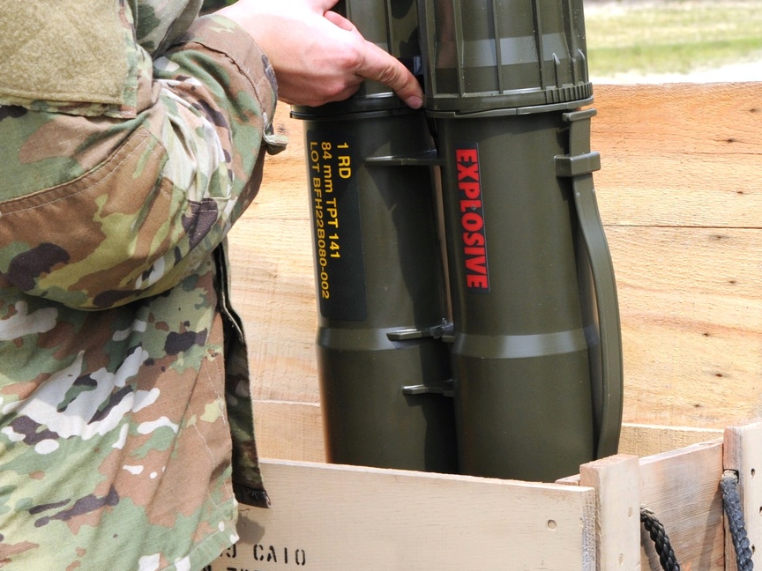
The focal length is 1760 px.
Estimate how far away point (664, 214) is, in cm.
173.7
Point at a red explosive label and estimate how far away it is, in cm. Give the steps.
Position in the image: (472, 220)
Edges: (465, 149), (477, 292)
Span in the image = √((477 - 465)² + (292 - 149)²) = 144 px
Physical span ≈ 11.5 cm
Depth = focal length · physical span / span in the image = 1760 · 11.5 / 144 = 140.6 cm
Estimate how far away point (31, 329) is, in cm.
120.3
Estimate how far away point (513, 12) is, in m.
1.383
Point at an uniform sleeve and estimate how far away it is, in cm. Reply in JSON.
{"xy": [120, 174], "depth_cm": 112.3}
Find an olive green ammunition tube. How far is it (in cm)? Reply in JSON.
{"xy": [521, 220], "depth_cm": 139.7}
